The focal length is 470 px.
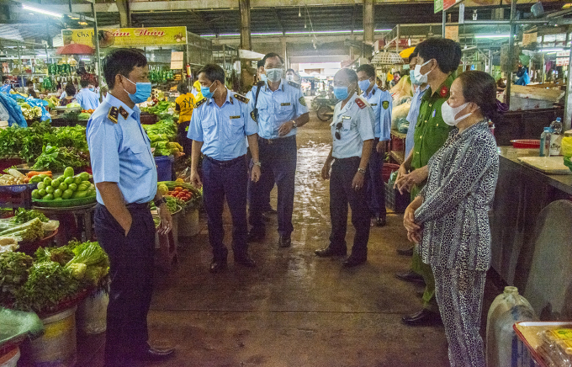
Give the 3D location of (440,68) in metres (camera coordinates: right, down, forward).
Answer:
(1.09, -0.81, 3.31)

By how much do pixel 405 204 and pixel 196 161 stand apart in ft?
10.5

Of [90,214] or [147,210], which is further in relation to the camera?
[90,214]

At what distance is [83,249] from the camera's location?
3258 millimetres

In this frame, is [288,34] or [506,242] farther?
[288,34]

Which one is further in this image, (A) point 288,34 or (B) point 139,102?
(A) point 288,34

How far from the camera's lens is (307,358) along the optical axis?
309 cm

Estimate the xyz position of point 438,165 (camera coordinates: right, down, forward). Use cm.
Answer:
(83, -10, 255)

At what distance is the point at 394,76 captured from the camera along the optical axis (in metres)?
11.6

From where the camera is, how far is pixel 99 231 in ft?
8.73

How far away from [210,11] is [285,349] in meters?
21.3

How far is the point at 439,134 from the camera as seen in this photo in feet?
10.8

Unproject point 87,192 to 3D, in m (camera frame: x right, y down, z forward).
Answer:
(-1.69, 0.08, 3.99)

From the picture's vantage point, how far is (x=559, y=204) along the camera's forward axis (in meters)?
2.85

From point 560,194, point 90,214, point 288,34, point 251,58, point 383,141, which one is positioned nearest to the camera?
point 560,194

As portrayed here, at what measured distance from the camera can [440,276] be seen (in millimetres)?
2590

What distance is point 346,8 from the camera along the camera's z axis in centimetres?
2144

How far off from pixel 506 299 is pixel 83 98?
1165 centimetres

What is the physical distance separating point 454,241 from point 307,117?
319 cm

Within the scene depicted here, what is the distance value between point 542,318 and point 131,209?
100 inches

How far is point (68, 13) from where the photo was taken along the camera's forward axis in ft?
23.7

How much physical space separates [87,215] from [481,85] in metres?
3.21

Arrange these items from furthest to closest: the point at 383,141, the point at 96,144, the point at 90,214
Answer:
the point at 383,141, the point at 90,214, the point at 96,144
